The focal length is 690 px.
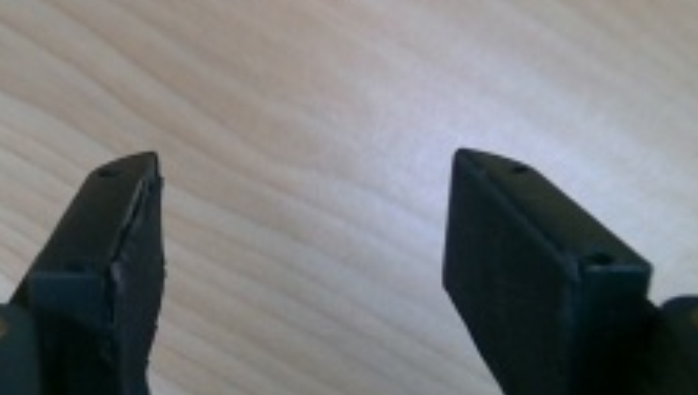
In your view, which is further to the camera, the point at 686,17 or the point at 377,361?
the point at 686,17

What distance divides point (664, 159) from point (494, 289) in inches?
5.69

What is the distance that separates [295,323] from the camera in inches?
7.24

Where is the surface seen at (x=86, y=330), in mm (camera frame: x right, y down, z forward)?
(-27, 14, 69)

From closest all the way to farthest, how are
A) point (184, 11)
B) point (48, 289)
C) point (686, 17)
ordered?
1. point (48, 289)
2. point (184, 11)
3. point (686, 17)

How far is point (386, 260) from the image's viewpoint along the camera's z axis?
0.633 ft

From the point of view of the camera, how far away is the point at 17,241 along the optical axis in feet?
0.583

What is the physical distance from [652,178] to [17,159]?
18.3 centimetres

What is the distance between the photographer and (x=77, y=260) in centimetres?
7.0

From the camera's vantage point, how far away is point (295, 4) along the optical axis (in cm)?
21.3

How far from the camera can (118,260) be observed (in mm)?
72

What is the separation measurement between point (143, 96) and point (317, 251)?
0.225 feet

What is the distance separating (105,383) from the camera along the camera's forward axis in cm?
7.1

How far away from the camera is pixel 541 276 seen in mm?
80

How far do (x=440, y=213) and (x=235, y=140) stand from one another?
6.2cm

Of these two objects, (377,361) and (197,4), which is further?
(197,4)

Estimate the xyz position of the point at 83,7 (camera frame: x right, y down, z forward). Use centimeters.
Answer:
(-8.3, -5.9, 20.2)

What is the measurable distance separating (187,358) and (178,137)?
2.45 inches

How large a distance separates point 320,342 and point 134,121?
0.082 meters

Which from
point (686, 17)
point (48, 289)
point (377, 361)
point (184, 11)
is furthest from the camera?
point (686, 17)

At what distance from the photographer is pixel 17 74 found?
7.57 inches

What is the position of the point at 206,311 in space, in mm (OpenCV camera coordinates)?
(-38, 30, 181)
